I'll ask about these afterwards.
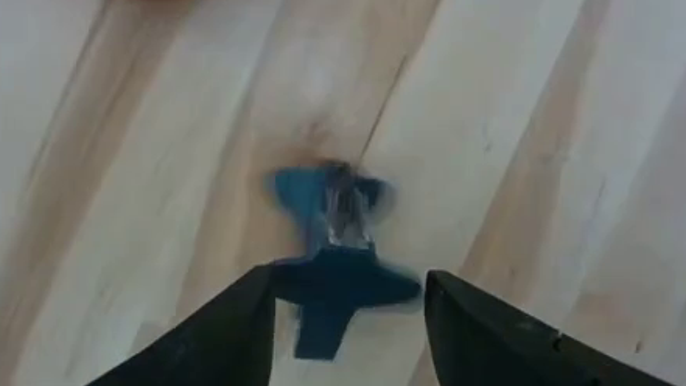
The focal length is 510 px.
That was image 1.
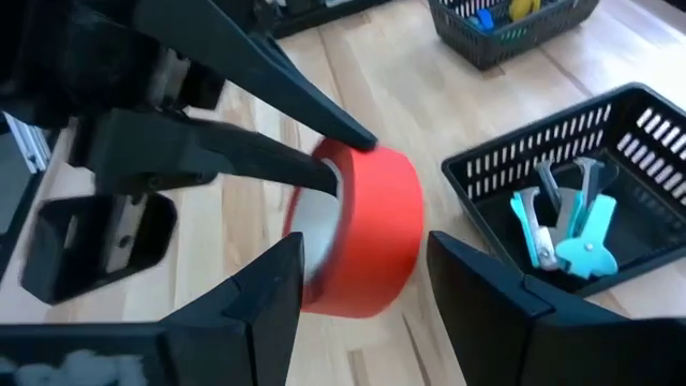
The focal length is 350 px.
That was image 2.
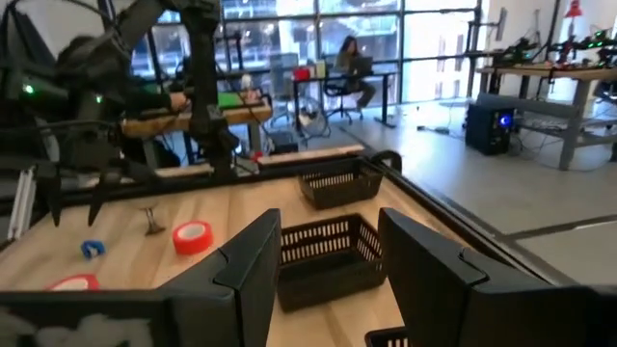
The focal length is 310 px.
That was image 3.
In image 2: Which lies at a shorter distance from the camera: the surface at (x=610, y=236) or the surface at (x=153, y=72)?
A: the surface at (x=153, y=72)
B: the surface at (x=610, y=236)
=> A
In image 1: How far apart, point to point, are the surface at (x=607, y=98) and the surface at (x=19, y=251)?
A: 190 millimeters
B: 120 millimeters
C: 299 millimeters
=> A
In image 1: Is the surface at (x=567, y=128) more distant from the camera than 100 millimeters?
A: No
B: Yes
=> B
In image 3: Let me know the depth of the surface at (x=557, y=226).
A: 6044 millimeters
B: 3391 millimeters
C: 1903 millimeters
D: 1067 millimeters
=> C
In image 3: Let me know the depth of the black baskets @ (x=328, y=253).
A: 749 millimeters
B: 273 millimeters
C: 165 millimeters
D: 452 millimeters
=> D
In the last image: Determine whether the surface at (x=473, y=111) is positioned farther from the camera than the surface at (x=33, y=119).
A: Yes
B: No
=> A
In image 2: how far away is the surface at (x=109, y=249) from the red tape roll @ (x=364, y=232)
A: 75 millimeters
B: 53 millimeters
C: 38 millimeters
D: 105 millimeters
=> D
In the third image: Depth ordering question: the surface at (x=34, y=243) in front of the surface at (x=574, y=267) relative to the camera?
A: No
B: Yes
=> B
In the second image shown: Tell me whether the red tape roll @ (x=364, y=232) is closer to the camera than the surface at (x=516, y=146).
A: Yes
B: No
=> A
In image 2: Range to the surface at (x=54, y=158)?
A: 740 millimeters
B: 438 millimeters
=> B
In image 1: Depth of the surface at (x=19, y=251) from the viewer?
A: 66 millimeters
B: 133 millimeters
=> B
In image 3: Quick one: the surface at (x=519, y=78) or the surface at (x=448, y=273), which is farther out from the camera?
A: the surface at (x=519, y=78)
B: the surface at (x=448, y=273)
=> A
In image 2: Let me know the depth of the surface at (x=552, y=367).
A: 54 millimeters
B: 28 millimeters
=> A
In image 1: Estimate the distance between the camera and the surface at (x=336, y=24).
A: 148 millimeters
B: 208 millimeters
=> A
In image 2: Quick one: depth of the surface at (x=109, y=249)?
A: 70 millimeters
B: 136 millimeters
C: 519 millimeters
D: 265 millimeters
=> B
